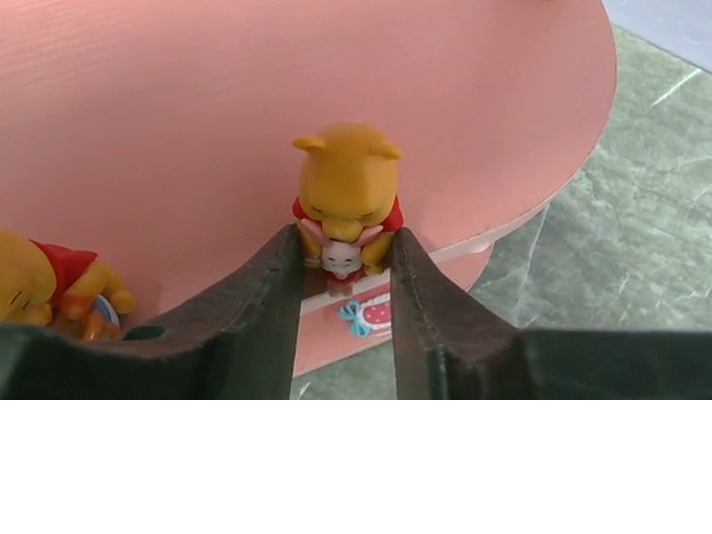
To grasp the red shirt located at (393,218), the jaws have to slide right.
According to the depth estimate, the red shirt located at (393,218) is 14 centimetres from the camera.
